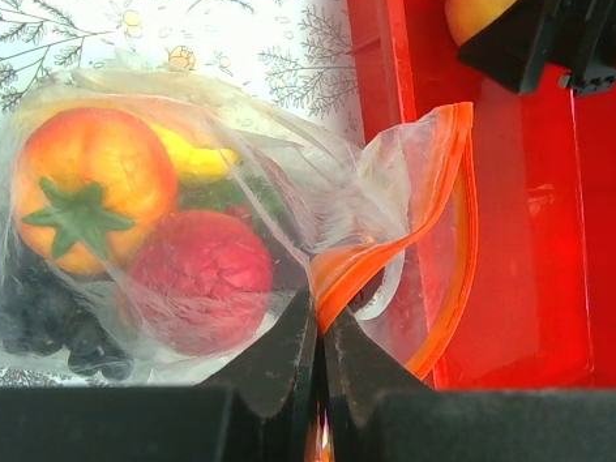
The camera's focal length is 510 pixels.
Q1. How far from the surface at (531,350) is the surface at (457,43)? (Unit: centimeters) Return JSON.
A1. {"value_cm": 30.3}

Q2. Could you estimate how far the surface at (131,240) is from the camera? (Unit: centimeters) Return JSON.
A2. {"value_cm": 24.5}

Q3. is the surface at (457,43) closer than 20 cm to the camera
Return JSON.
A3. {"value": false}

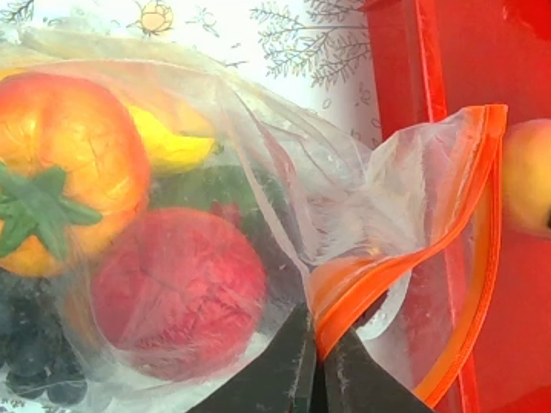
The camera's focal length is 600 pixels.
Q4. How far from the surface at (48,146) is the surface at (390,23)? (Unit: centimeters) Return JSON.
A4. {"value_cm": 21.0}

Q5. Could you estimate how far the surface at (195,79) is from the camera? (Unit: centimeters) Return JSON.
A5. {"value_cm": 33.1}

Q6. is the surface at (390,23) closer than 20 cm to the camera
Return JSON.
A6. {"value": false}

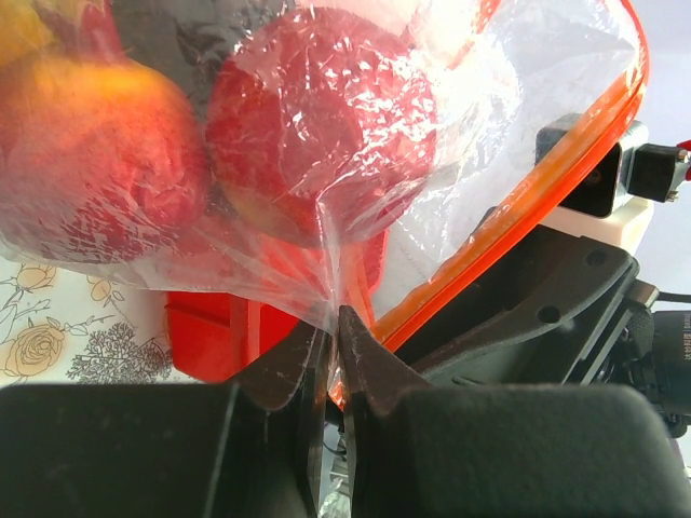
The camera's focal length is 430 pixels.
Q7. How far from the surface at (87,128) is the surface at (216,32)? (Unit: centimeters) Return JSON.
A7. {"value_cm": 4.0}

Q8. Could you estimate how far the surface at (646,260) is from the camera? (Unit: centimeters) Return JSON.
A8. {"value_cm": 68.7}

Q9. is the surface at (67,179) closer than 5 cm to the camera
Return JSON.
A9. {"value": false}

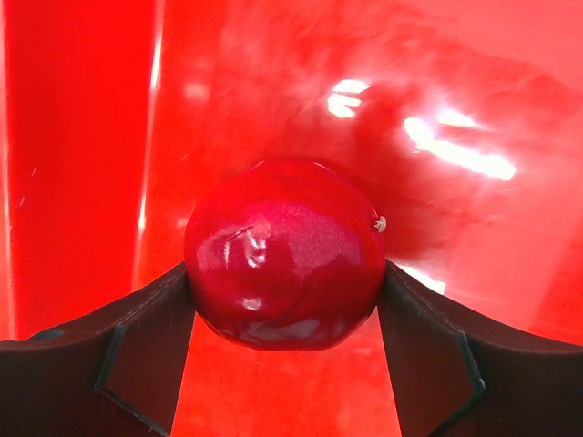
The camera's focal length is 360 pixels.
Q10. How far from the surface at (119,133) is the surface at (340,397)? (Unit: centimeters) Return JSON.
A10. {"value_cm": 19.0}

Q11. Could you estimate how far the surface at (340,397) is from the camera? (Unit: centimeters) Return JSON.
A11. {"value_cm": 21.1}

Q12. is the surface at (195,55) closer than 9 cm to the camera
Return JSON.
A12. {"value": false}

